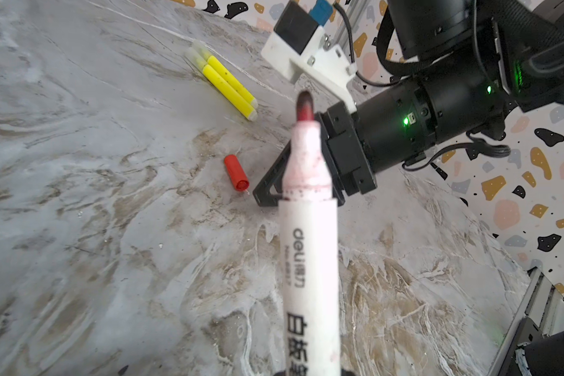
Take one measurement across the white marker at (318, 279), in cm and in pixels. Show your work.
True size ≈ 1.3 cm
Edges: (284, 281), (338, 279)
Size in the image = √((338 − 284)² + (281 − 279)²) = 54 px
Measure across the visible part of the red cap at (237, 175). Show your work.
True size ≈ 4.2 cm
Edges: (228, 155), (244, 190)
Size in the image = √((244 − 228)² + (190 − 155)²) = 38 px
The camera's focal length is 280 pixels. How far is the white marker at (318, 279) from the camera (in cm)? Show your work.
Depth = focal length × true size / size in the image = 280 × 1.3 / 54 = 6.7 cm
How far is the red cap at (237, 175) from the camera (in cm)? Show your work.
Depth = focal length × true size / size in the image = 280 × 4.2 / 38 = 30.9 cm
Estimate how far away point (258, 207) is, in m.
0.308
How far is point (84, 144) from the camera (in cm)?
24.9
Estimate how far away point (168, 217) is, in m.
0.248
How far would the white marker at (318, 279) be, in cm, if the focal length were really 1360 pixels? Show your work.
Depth = focal length × true size / size in the image = 1360 × 1.3 / 54 = 32.7 cm
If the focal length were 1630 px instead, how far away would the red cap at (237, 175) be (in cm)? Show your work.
Depth = focal length × true size / size in the image = 1630 × 4.2 / 38 = 180.2 cm
